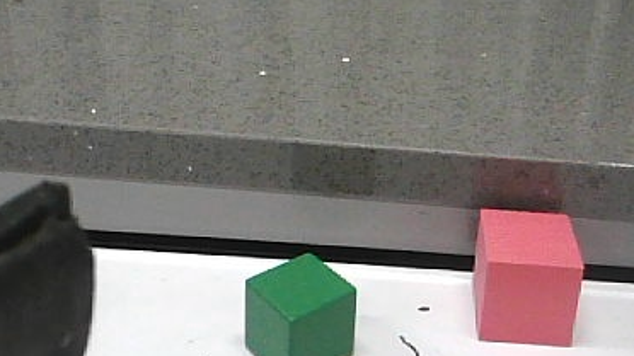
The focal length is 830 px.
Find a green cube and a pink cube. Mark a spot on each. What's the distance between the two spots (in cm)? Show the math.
Green cube: pixel (302, 305), depth ≈ 47.3 cm
Pink cube: pixel (529, 266), depth ≈ 50.6 cm
Offset in the image plane ≈ 13.4 cm
Depth offset = 50.6 - 47.3 = 3.3 cm
Straight-line distance = √(offset in the image plane² + depth offset²) = √(13.4² + 3.3²) = 13.8 cm
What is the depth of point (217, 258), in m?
0.588
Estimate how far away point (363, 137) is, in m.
0.571
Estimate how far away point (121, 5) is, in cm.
78.3
